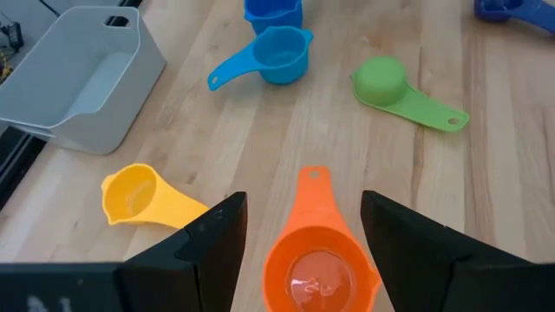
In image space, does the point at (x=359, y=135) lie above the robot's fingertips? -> yes
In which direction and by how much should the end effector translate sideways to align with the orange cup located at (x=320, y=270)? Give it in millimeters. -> right 26 millimeters
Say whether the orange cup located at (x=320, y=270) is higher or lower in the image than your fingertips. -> lower
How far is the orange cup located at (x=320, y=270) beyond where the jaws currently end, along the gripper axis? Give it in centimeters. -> 10.7 centimeters
